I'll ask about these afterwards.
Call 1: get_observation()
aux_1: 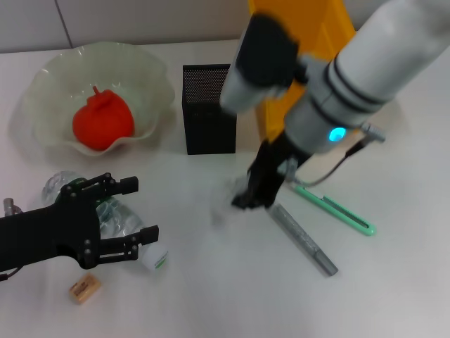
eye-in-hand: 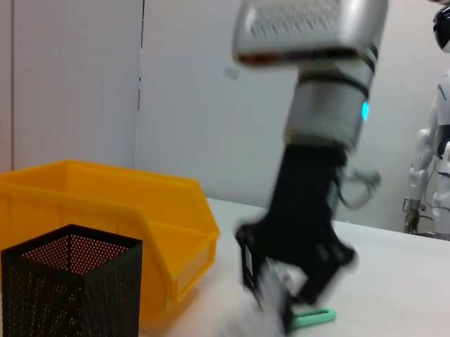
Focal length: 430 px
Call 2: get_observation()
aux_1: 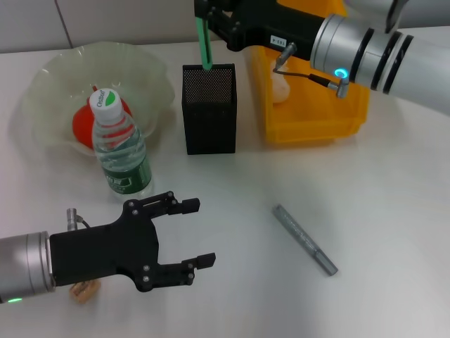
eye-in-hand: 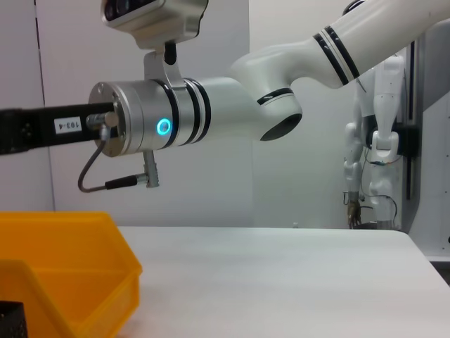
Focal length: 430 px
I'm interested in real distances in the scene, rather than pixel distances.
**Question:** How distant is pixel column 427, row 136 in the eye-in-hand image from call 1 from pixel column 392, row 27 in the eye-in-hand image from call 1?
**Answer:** 58.7 cm

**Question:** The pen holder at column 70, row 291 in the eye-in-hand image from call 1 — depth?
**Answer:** 27.4 cm

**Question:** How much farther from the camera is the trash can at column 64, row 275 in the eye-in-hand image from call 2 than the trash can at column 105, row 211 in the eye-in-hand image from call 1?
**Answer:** 6.0 cm

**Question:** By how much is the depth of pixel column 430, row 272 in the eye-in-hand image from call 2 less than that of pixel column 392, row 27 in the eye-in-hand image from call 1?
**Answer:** 160.6 cm

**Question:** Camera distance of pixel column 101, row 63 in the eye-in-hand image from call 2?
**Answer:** 80.1 cm

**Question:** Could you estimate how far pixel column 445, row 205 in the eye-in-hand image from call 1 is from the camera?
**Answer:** 164.5 cm

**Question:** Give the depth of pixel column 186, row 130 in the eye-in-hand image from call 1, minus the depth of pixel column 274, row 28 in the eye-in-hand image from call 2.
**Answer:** -134.2 cm

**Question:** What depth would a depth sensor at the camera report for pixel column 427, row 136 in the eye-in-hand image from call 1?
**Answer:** 201.6 cm

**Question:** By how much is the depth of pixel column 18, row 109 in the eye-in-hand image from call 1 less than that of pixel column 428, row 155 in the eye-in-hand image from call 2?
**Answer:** 128.3 cm

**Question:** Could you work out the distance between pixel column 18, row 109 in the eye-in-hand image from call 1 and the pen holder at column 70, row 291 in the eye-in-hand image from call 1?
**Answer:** 34.7 cm

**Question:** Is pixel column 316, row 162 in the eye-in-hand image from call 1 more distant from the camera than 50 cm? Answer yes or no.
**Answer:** No

